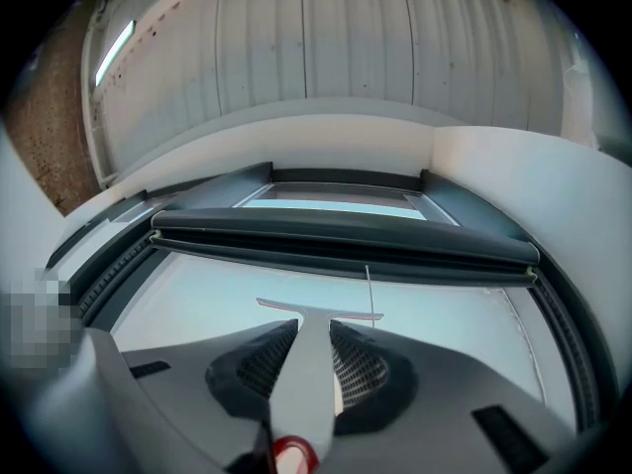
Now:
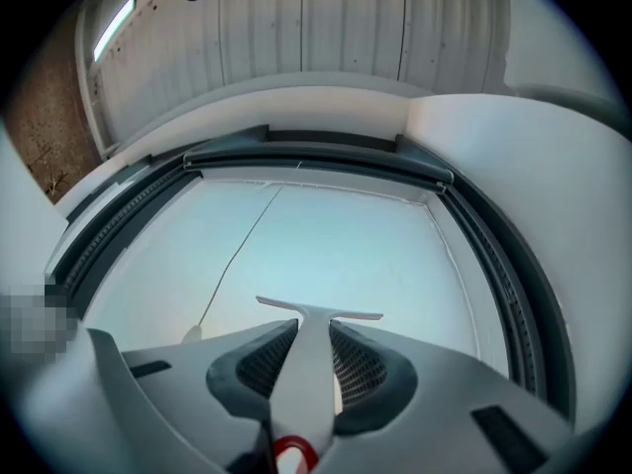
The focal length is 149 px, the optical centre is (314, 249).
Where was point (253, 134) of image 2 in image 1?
[254, 174]
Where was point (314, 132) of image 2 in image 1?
[327, 170]
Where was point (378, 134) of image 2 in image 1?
[400, 170]
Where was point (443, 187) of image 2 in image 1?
[532, 274]
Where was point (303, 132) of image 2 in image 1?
[313, 170]
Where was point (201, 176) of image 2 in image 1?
[179, 248]
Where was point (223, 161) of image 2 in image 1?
[202, 242]
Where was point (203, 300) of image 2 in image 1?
out of view
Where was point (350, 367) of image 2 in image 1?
on the gripper
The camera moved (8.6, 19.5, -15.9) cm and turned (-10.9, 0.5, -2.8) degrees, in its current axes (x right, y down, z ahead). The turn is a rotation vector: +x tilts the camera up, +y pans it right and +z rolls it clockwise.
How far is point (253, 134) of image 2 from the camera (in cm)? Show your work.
Same point in image 1: (254, 174)
Lens distortion: too large to triangulate
Depth by eye ≈ 73.1 cm
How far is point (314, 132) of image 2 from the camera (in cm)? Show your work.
Same point in image 1: (327, 170)
Lens distortion: too large to triangulate
Depth by eye ≈ 82.3 cm
